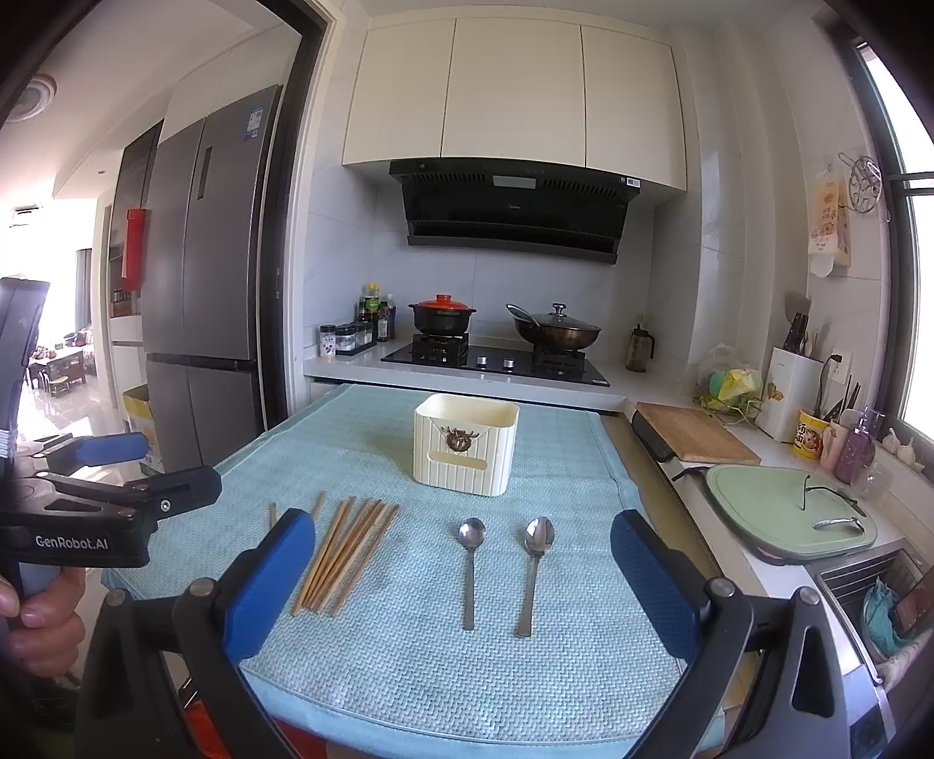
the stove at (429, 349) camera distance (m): 1.282
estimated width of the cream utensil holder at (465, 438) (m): 0.158
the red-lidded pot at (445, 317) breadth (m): 0.203
